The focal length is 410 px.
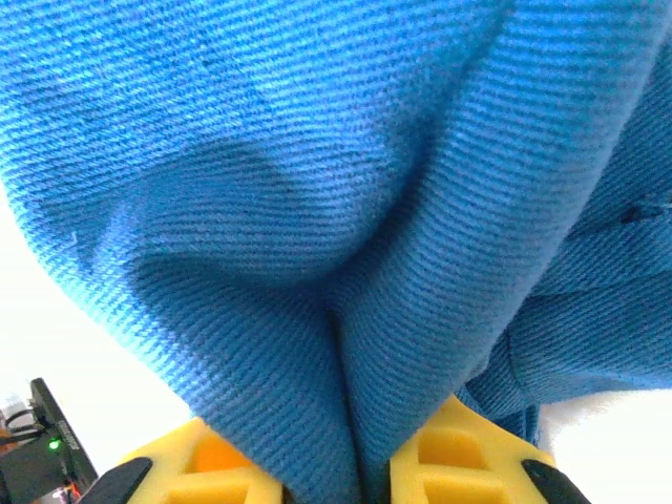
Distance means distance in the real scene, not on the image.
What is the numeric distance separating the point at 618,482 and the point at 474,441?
81 mm

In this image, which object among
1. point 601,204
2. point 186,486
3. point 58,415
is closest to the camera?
point 186,486

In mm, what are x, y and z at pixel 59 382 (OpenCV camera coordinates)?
(-314, 143, 463)

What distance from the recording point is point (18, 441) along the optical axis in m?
0.47

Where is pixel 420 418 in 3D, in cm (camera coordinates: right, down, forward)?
(1.4, 2.7, 6.8)

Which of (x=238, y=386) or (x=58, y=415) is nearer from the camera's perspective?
(x=238, y=386)

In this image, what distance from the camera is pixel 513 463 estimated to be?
62 millimetres

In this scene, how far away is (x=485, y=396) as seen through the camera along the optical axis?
0.11 meters

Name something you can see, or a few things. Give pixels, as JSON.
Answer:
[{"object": "blue fabric", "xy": [347, 316]}]

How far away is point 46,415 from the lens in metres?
0.50

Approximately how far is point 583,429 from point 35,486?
21.38 inches

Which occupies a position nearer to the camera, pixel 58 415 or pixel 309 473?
pixel 309 473

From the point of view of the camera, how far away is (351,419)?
2.76 inches

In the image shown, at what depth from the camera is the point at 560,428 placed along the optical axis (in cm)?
12.3

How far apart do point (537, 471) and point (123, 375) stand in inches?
13.68

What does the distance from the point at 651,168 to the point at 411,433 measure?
7.7 centimetres

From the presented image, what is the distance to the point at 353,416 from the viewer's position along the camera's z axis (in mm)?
70

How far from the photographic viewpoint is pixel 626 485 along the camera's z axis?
4.46 inches
